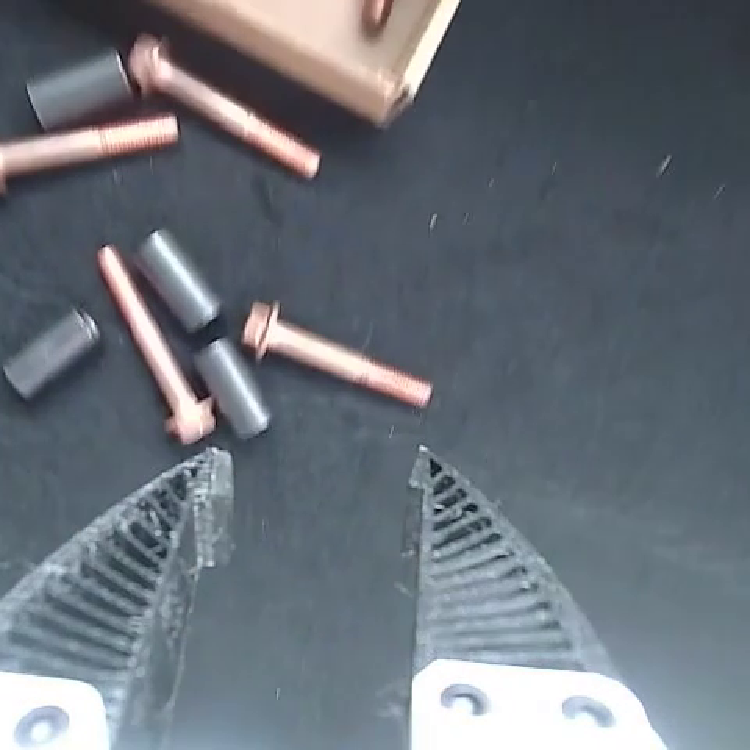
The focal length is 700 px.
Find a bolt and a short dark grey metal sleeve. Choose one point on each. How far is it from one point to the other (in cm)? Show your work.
Bolt: pixel (149, 63), depth: about 25.1 cm
Short dark grey metal sleeve: pixel (163, 261), depth: about 25.4 cm
Difference in the image plane: about 7.0 cm
Depth difference = 25.4 - 25.1 = 0.3 cm
Distance = sqrt(difference in the image plane^2 + depth difference^2) = sqrt(7.0^2 + 0.3^2) = 7.0 cm
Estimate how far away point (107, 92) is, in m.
0.251
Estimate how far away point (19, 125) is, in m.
0.264
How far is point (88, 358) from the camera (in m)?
0.269
